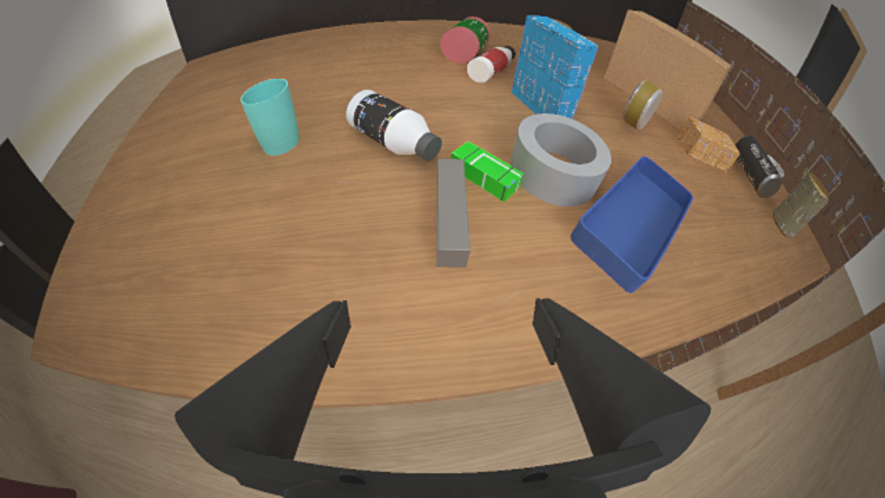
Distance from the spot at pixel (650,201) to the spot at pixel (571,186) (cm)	14.2
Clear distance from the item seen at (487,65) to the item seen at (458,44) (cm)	1.4
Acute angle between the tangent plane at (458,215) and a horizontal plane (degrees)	0
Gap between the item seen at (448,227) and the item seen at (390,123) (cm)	1.7
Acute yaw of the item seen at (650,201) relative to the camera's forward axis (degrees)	44
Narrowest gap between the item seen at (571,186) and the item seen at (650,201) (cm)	1.3
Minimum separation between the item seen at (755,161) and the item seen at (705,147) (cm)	6.0
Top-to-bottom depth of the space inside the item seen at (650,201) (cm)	2.6
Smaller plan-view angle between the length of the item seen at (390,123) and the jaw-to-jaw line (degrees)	43
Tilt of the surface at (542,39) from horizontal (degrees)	90
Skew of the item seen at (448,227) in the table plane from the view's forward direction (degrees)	5
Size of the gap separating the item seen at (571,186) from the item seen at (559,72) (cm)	3.7
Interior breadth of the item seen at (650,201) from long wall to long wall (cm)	8.7
